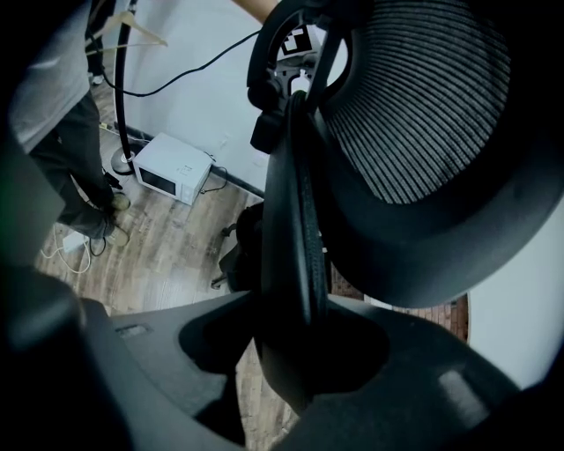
Comparing how far the spot at pixel (167, 284) and the spot at pixel (200, 228) are from the camera, the farther is the spot at pixel (200, 228).
Along the camera's viewing axis, the spot at pixel (216, 258) is 93.8 cm out.
The spot at pixel (234, 132) is at a depth of 79.0 cm.
